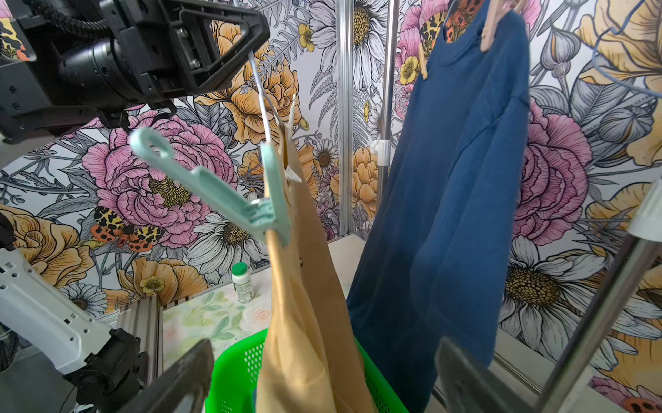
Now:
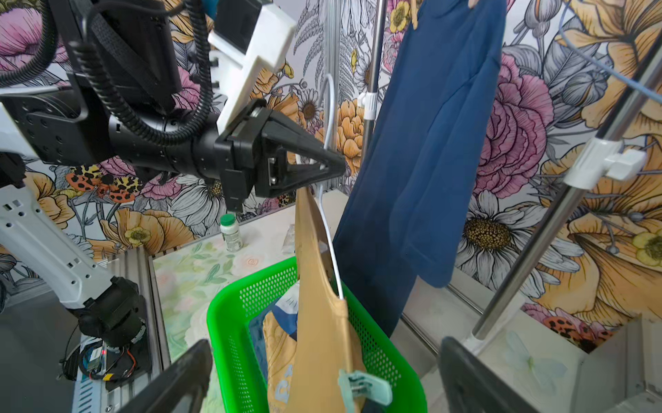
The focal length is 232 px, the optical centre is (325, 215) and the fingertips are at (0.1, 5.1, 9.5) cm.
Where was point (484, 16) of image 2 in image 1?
[503, 56]
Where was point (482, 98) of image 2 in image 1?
[512, 140]
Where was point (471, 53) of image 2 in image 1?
[491, 95]
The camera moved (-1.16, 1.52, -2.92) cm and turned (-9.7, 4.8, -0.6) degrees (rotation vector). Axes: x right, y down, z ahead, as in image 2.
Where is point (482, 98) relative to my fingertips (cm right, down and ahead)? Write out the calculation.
Same point in image 1: (512, 140)
Lens distortion: small
With the camera's turn undone = (512, 140) rotated by (9.7, -4.8, 0.6) degrees = (494, 102)
Disparity in x = 494 − 482 = 12 px
Pixels from centre = 494 − 325 = 169 px
Depth = (focal length × move right − pixels from centre × move ahead) / disparity = (232 × (-1.16) − 169 × (-2.92)) / 12 = (-269.12 − (-493.48)) / 12 = 224.36 / 12 = 18.7 cm
Right of the camera ≈ 12.8 cm
Down from the camera ≈ -8.8 cm
Offset = (right, down, depth) − fingertips = (12.8, -8.8, 18.7) − (0.1, 5.1, 9.5) = (12.7, -13.9, 9.2) cm
Between the fingers? no
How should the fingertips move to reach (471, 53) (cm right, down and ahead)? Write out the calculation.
Same point in image 1: (491, 95)
Lens distortion: small, but non-square pixels can throw off triangulation
Depth ≈ 19.4 cm
Right of the camera ≈ 12.3 cm
Down from the camera ≈ -12.7 cm
Offset = (right, down, depth) − fingertips = (12.3, -12.7, 19.4) − (0.1, 5.1, 9.5) = (12.2, -17.8, 9.9) cm
Between the fingers? no
